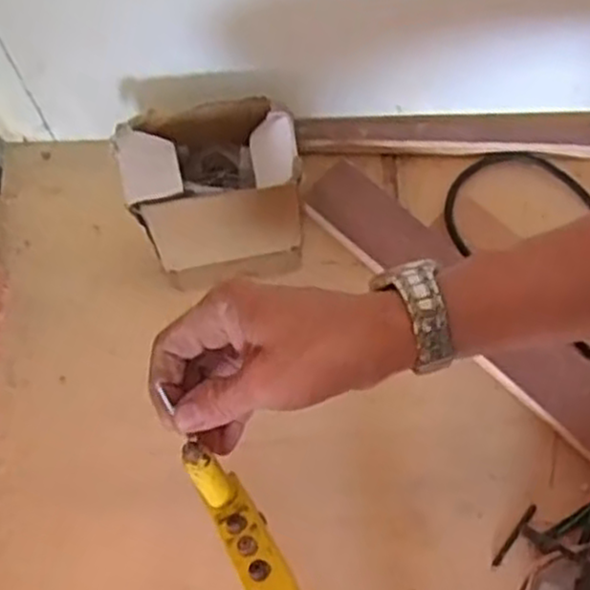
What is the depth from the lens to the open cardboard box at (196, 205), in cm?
57.0
